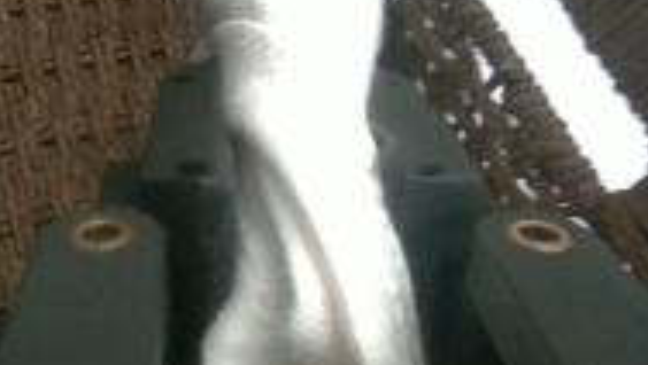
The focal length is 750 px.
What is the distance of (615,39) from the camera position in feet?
0.572

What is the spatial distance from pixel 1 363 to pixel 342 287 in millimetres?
38

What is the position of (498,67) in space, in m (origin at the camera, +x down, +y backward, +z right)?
(-0.031, -0.207, 0.045)

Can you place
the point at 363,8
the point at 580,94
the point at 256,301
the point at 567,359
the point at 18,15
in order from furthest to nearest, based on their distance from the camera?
the point at 580,94, the point at 18,15, the point at 363,8, the point at 256,301, the point at 567,359

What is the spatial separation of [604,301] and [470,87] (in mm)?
148

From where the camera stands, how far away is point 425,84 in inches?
9.07

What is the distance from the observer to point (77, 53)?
234mm

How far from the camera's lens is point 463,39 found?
0.215m

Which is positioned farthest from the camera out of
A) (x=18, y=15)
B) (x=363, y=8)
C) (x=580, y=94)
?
(x=580, y=94)

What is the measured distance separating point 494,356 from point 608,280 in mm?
14

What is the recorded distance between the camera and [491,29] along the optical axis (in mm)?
209

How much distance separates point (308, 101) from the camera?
0.096 metres

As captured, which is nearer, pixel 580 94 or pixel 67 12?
pixel 67 12

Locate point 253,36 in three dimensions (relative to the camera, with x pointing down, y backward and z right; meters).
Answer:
(-0.020, -0.102, -0.010)

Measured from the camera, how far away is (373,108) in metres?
0.108

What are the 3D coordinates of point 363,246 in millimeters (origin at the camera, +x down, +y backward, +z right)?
(7, -86, 4)

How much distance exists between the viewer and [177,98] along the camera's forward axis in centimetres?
10.3

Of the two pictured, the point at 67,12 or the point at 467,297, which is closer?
the point at 467,297

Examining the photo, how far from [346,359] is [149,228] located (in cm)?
2.5

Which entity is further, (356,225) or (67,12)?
(67,12)

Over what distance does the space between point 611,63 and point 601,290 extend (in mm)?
114

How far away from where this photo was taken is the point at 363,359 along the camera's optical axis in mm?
81
